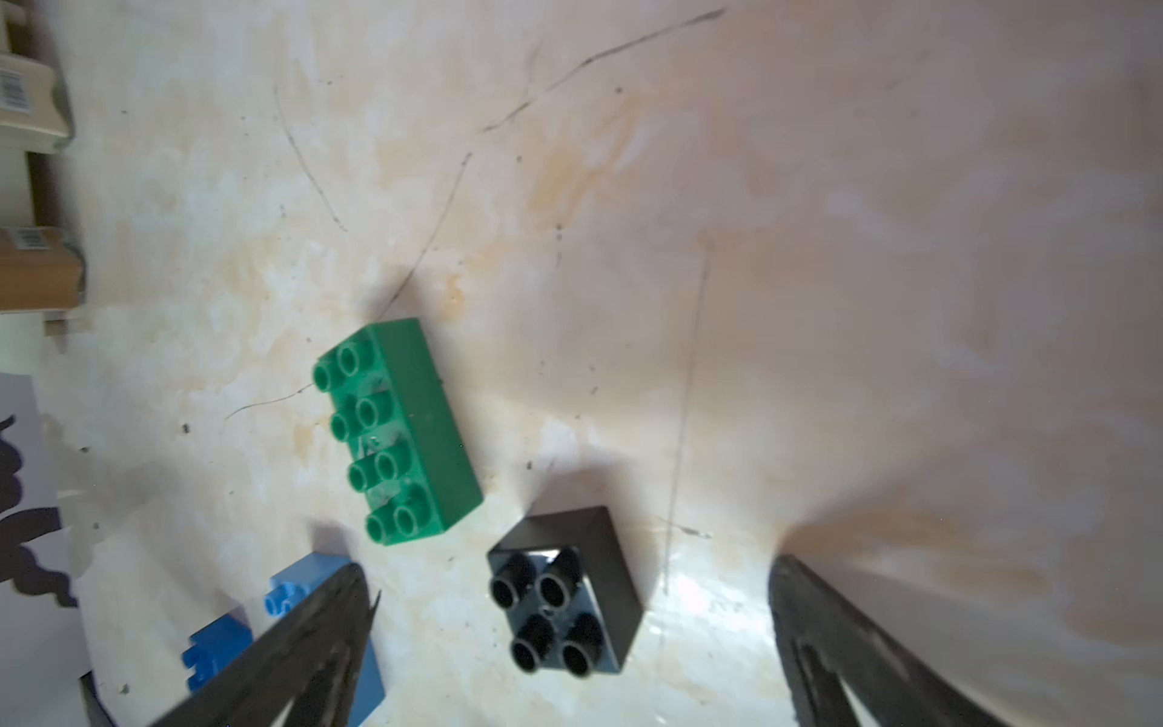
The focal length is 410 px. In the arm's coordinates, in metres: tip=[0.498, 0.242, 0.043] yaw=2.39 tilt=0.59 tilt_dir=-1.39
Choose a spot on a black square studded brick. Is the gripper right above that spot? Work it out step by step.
Black square studded brick: at (567, 604)
Going straight down, the gripper lands at: (580, 572)
Gap right in the picture ≈ -0.002 m
Gap up in the picture ≈ -0.006 m
Picture right, in the arm's axes = (cos(yaw), sin(yaw)) = (cos(2.39), sin(2.39)) = (-0.731, 0.683)
Picture up, in the arm's axes = (-sin(yaw), cos(yaw)) = (-0.683, -0.731)
Move = gap right × picture right + gap up × picture up = -0.002 × (-0.731, 0.683) + (-0.006) × (-0.683, -0.731) = (0.006, 0.003) m
New position = tip + move = (0.498, 0.242) + (0.006, 0.003) = (0.504, 0.245) m
Length of the move = √(0.006² + 0.003²) = 0.007 m
Lined up (within 0.02 m)? 0.007 < 0.02, so yes
